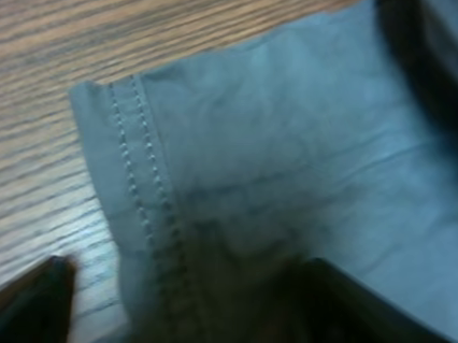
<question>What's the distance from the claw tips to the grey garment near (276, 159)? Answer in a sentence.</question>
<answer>I'd put it at 46 mm.</answer>
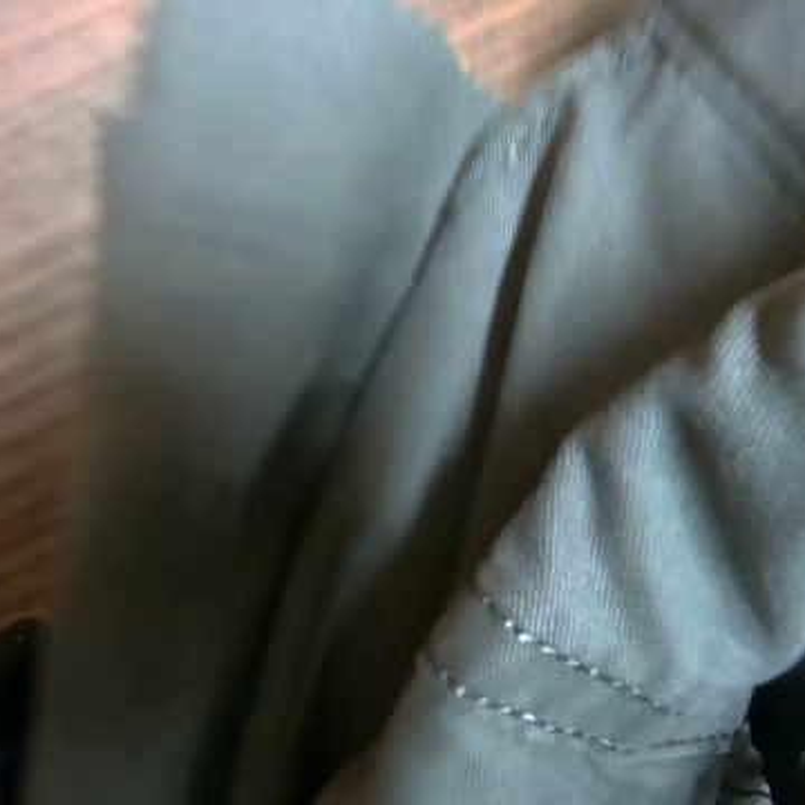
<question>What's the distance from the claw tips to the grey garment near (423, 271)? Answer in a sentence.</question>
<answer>I'd put it at 61 mm.</answer>
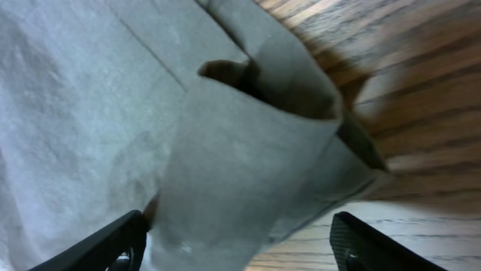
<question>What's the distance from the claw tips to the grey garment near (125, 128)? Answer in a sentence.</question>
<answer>I'd put it at 89 mm.</answer>
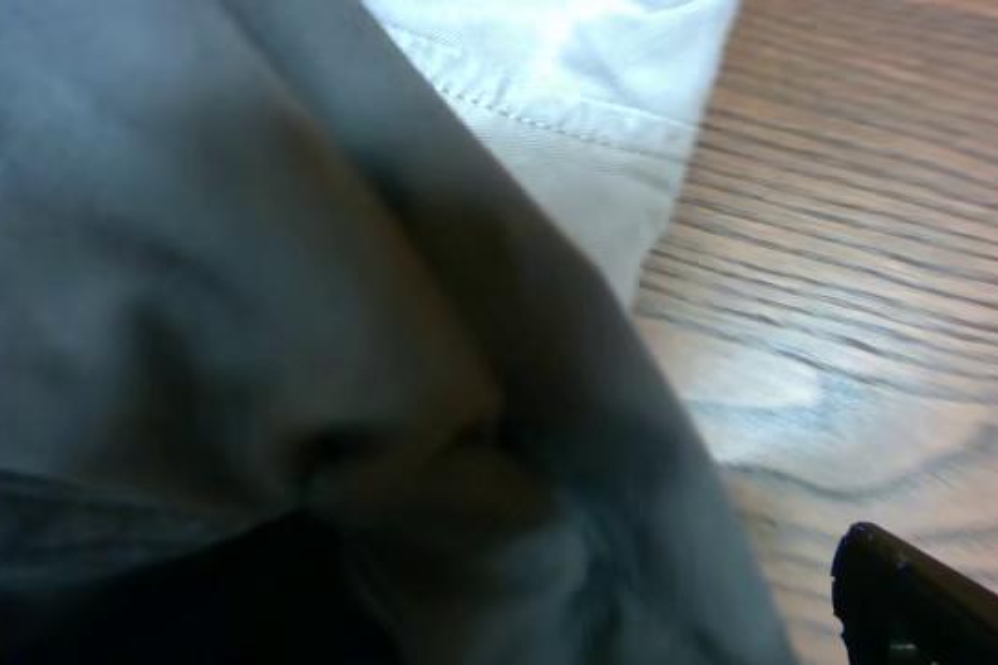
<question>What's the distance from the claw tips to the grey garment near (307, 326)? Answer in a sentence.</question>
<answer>I'd put it at 87 mm.</answer>
